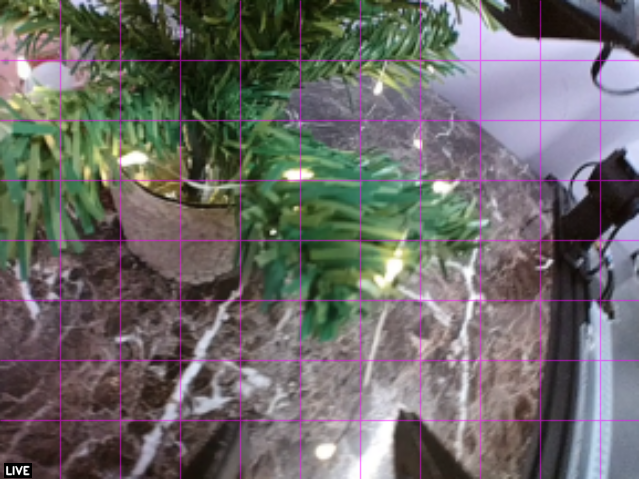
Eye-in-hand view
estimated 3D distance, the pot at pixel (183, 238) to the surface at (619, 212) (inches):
20
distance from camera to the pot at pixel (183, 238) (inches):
6
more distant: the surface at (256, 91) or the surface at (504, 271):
surface at (504, 271)
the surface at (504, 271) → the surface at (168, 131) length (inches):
13
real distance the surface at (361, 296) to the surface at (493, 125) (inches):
28
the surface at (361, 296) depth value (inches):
3
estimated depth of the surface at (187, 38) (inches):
5
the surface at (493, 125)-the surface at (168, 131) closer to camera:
surface at (168, 131)
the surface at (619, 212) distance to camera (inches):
14
